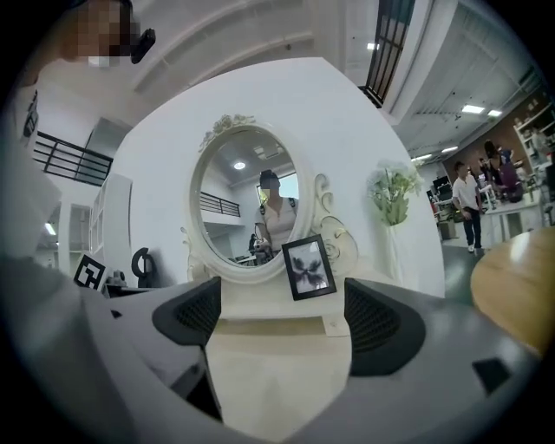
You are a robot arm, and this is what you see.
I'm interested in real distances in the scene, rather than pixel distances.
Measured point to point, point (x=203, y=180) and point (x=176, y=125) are 58.7 cm apart.
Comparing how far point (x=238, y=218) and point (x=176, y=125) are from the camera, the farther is point (x=176, y=125).
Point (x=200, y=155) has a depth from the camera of 52.6 cm.
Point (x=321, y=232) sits 36.7 cm from the camera.
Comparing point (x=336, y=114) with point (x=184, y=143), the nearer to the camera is point (x=336, y=114).
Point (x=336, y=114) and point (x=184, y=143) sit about 78.4 cm from each other.
